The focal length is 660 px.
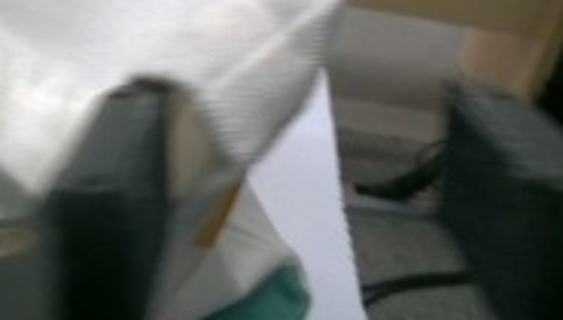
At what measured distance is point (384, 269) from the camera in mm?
1375

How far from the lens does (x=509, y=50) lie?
189.2 cm

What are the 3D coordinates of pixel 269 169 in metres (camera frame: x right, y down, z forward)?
(-0.007, 0.005, 0.369)

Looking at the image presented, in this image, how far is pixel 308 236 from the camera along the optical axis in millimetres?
326

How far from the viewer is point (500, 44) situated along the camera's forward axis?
6.442 ft

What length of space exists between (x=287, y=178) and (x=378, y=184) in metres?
1.240

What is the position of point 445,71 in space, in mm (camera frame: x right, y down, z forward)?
(555, -300, 2234)

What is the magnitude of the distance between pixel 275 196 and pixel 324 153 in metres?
0.055

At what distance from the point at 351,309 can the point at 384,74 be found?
1.902 m

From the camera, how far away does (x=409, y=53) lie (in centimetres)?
230.0

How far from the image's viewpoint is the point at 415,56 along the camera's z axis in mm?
2290

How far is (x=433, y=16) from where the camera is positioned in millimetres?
1687

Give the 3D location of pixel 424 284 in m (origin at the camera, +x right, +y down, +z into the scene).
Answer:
(0.286, 0.248, 1.356)

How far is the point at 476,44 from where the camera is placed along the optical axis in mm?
2161

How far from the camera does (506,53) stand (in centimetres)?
190.6
